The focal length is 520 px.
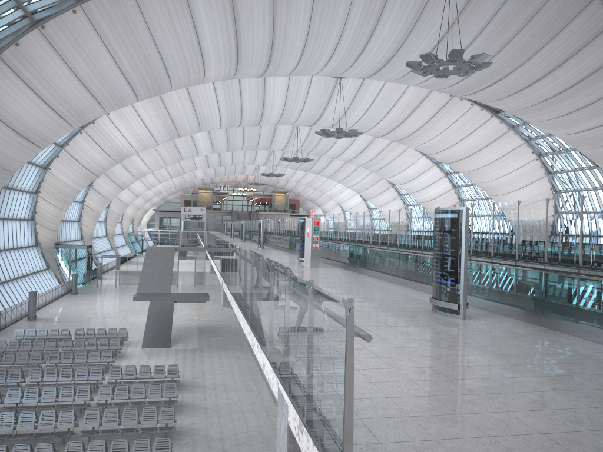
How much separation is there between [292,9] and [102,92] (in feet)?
36.8

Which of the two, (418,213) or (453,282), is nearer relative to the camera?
(453,282)

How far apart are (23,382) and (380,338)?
58.3 feet

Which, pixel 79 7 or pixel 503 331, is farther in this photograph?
pixel 79 7

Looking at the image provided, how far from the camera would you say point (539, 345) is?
689 centimetres

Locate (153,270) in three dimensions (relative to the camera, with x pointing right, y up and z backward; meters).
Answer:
(-8.19, -2.47, -29.00)

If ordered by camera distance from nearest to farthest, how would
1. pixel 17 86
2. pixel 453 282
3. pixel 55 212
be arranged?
pixel 453 282, pixel 17 86, pixel 55 212

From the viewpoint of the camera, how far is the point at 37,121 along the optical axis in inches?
1088

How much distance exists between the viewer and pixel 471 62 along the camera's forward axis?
2375cm

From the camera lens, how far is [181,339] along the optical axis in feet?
95.4

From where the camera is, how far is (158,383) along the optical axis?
59.8ft

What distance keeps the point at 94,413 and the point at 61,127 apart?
19.4 meters

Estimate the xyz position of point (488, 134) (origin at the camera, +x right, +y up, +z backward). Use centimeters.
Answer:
(1775, 869, -4958)

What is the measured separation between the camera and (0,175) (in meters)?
29.0

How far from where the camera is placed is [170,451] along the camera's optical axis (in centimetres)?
1344

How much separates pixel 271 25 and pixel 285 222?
16.7 m

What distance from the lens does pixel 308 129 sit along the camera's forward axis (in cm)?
6433

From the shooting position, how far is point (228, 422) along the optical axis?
1708 cm

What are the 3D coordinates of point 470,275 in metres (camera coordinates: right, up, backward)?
(3.44, -1.00, -10.62)

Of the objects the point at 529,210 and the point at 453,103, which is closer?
the point at 529,210

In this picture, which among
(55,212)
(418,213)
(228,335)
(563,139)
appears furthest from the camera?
(55,212)

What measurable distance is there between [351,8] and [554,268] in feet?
70.6

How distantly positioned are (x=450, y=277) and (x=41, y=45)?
76.0 feet
